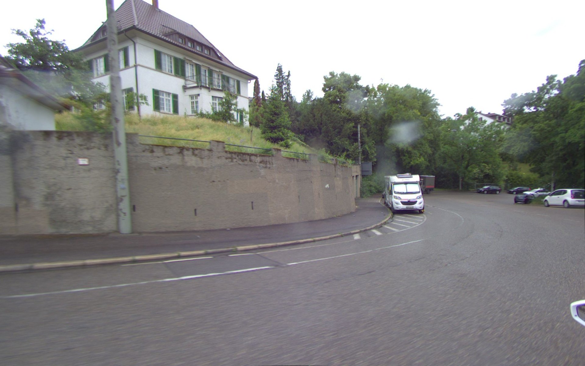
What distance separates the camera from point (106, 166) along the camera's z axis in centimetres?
936

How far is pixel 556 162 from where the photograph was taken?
30.2 m

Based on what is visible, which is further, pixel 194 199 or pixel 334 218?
pixel 334 218

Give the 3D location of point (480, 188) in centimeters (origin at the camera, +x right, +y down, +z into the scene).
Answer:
(3698, 52, 5956)

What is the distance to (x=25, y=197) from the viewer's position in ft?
27.5

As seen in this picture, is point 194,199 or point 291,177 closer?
point 194,199

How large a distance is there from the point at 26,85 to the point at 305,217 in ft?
37.1

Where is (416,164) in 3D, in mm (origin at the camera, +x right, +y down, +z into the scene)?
(20528, -3301, 50565)

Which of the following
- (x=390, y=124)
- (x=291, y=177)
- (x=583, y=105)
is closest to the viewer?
(x=291, y=177)

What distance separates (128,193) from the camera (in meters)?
9.66

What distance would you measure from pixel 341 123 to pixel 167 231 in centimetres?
3714

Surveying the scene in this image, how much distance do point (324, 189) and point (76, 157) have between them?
11382mm

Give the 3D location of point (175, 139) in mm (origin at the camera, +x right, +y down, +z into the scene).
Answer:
(-5131, -1880, 12889)

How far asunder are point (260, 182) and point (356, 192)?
27983 mm

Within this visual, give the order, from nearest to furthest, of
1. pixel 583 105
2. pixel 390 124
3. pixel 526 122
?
pixel 583 105 < pixel 526 122 < pixel 390 124

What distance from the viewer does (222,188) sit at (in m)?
11.6

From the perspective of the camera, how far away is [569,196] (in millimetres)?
23131

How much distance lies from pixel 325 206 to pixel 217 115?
11.2m

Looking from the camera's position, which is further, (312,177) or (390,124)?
(390,124)

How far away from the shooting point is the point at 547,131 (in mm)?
27983

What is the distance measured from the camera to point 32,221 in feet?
27.6

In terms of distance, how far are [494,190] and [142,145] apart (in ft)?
215

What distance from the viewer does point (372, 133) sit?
54.9m
